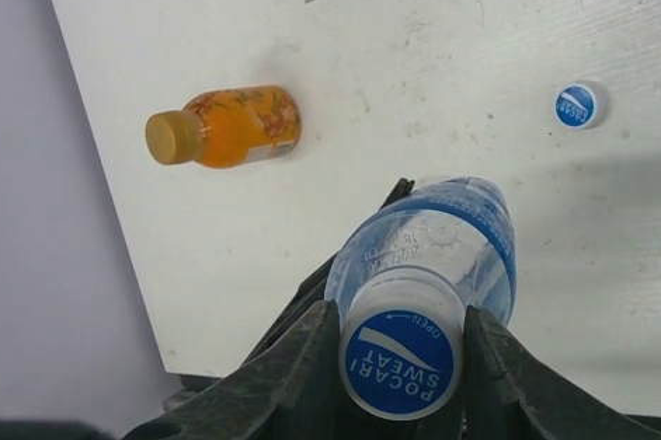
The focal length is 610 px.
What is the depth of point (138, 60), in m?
0.646
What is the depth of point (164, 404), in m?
0.798
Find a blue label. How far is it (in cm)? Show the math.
Location: (397, 360)
Endpoints: (354, 334), (445, 391)
Size in the image = √((445 - 354)² + (391 - 334)²) = 107 px
Real size ≈ 2.4 cm
Distance = focal length × real size / size in the image = 610 × 2.4 / 107 = 13.7 cm
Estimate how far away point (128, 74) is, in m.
0.661
